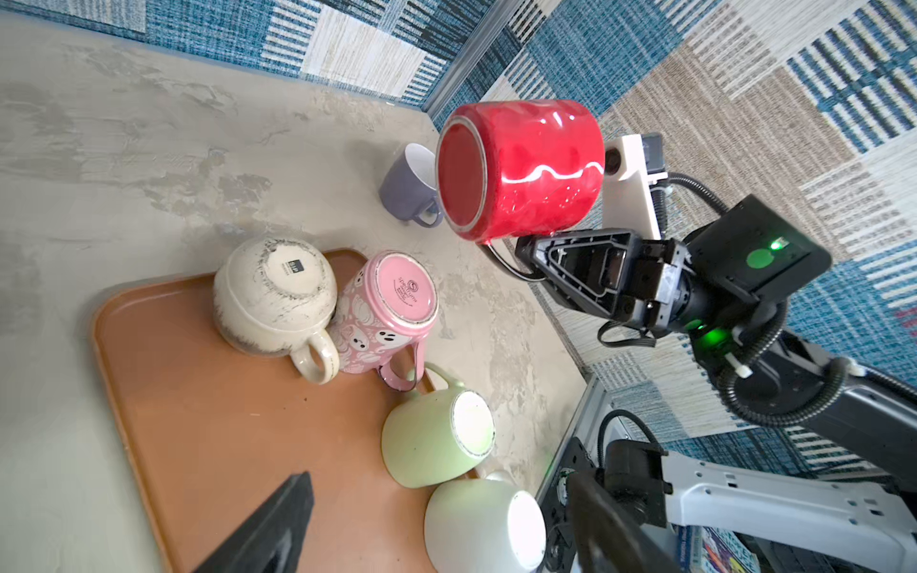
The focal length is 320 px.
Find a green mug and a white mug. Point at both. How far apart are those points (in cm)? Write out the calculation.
Green mug: pixel (437, 430), depth ≈ 29.4 cm
White mug: pixel (485, 534), depth ≈ 28.6 cm
Difference in the image plane ≈ 9.3 cm
Depth difference = 29.4 - 28.6 = 0.8 cm
Total distance = √(difference in the image plane² + depth difference²) = √(9.3² + 0.8²) = 9.3 cm
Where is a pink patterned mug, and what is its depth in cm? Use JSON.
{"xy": [383, 319], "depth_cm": 28.1}
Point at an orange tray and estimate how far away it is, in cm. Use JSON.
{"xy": [224, 422], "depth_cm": 26.8}
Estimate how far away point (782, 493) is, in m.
0.344
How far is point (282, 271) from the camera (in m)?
0.265
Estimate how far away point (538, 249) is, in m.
0.236
